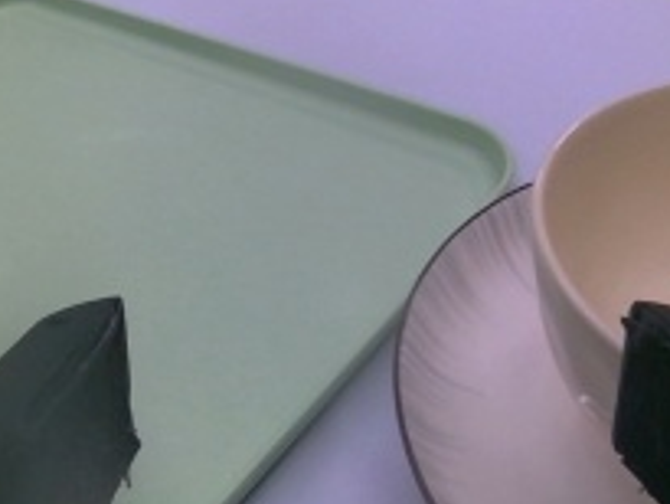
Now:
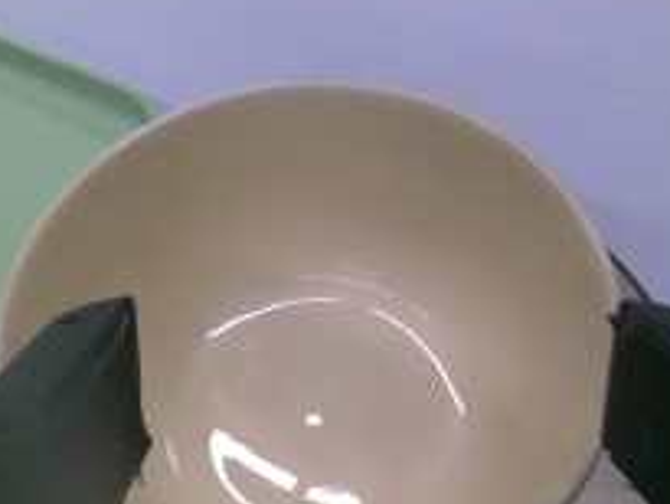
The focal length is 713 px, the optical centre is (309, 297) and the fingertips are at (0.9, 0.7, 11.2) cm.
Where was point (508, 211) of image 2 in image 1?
out of view
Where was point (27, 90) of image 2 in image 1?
[372, 126]
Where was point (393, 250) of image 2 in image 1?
out of view
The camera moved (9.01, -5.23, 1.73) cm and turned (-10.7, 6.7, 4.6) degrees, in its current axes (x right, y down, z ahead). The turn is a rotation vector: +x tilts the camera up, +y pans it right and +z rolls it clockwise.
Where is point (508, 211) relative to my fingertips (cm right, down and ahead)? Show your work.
Match in image 1: out of view, so can't triangulate
Depth by eye ≈ 15.9 cm
Right of the camera = (x − centre x) × depth / focal length = (508 − 309) × 15.9 / 713 = 4.4 cm
Down from the camera = (y − centre y) × depth / focal length = (211 − 297) × 15.9 / 713 = -1.9 cm
Offset = (right, down, depth) − fingertips = (4.4, -1.9, 15.9) − (0.9, 0.7, 11.2) = (3.5, -2.6, 4.7) cm
Between the fingers? no
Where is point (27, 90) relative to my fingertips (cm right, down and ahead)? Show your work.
Match in image 1: (372, 126)
Lens distortion: small
Without the rotation = (372, 126) rotated by (10.7, -6.7, -4.6) degrees = (269, -24)
Shift in x = 269 − 27 = 242 px
Pixels from centre = 269 − 309 = -40 px
Depth = (focal length × move right − pixels from centre × move ahead) / shift = (713 × 9.01 − (-40) × 1.73) / 242 = (6424.13 − (-69.2)) / 242 = 6493.33 / 242 = 26.8 cm
Right of the camera = (x − centre x) × depth / focal length = (27 − 309) × 26.8 / 713 = -10.6 cm
Down from the camera = (y − centre y) × depth / focal length = (90 − 297) × 26.8 / 713 = -7.8 cm
Offset = (right, down, depth) − fingertips = (-10.6, -7.8, 26.8) − (0.9, 0.7, 11.2) = (-11.5, -8.5, 15.6) cm
Between the fingers? no
